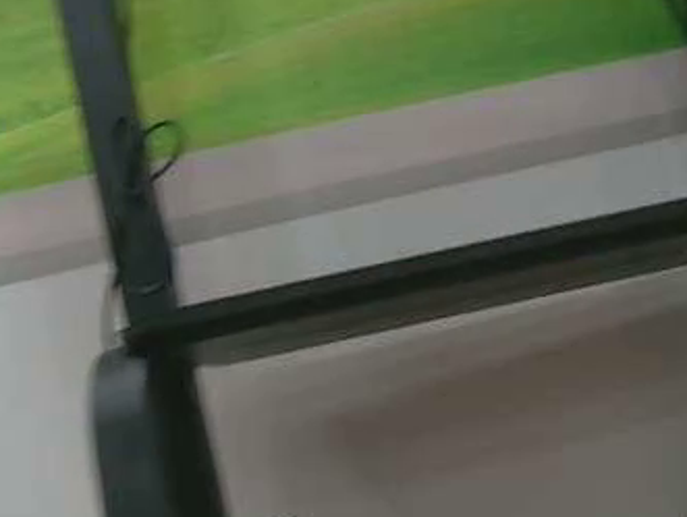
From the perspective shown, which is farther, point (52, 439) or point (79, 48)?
point (52, 439)

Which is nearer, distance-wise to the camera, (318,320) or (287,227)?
(318,320)

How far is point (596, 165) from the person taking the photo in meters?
0.79

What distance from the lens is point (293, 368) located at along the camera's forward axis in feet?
2.60

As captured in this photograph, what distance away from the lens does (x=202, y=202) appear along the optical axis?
82.2 centimetres

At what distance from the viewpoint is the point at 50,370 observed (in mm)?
812

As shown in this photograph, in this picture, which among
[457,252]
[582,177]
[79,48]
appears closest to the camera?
[457,252]

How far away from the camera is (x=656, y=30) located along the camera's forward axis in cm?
80.5

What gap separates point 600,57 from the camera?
806 mm

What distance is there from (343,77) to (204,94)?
13.6 centimetres

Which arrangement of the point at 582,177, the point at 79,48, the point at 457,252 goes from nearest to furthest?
the point at 457,252 → the point at 79,48 → the point at 582,177

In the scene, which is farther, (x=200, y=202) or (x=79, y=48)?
(x=200, y=202)

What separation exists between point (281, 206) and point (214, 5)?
209 millimetres

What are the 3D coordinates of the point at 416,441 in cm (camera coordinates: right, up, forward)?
(7.0, -17.6, 77.0)

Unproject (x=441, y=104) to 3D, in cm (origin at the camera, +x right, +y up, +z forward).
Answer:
(9.8, 15.0, 81.3)

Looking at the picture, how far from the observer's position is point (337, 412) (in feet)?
2.56

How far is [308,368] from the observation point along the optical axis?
79.0 cm

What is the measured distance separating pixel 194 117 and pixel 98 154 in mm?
168

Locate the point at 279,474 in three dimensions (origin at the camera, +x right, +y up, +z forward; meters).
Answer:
(-0.061, -0.208, 0.778)

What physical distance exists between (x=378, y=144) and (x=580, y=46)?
223mm

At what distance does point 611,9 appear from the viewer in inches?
31.95

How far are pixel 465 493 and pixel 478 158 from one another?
327mm

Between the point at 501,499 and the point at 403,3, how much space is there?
49.6 centimetres
